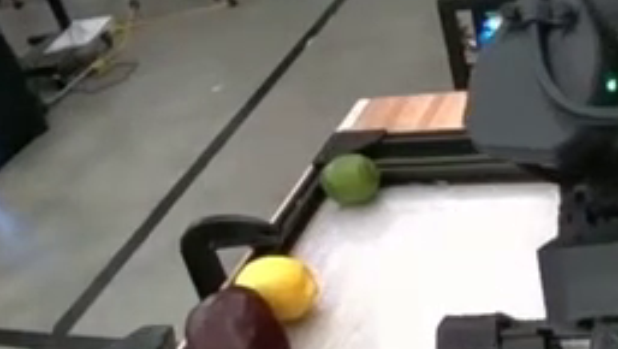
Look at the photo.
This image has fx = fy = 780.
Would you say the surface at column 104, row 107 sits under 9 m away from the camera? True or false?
True.

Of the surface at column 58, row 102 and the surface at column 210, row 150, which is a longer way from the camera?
The surface at column 58, row 102.

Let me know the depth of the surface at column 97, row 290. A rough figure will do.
Around 2.4 m.

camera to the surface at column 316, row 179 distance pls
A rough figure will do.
Around 0.8 m.

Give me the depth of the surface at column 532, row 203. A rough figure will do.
Around 0.7 m.

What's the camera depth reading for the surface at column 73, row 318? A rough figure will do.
Around 2.3 m.

